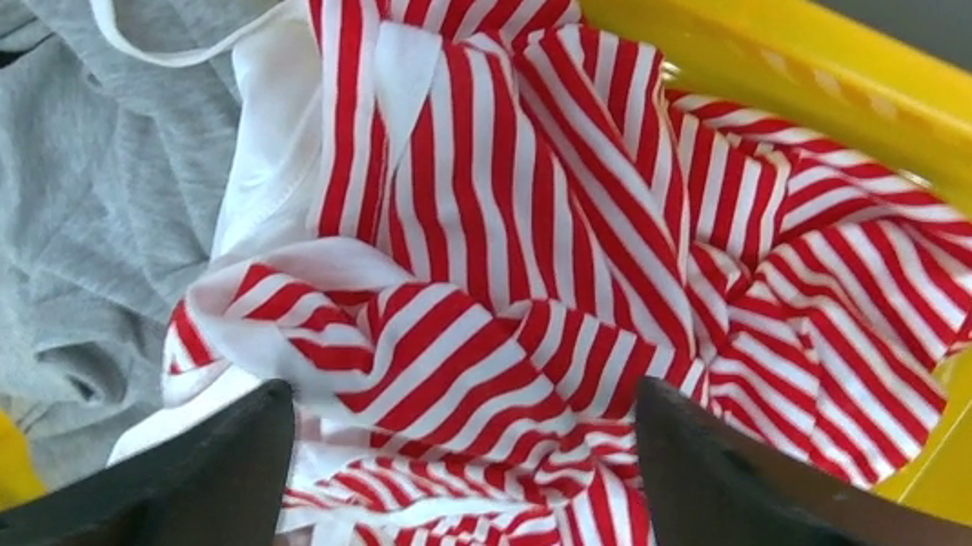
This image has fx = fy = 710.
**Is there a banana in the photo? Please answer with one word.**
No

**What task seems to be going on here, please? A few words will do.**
Picking up or sorting clothes

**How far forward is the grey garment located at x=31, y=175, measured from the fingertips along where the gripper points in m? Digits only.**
0.081

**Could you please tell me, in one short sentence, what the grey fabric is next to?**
The grey fabric is next to the red and white striped fabric.

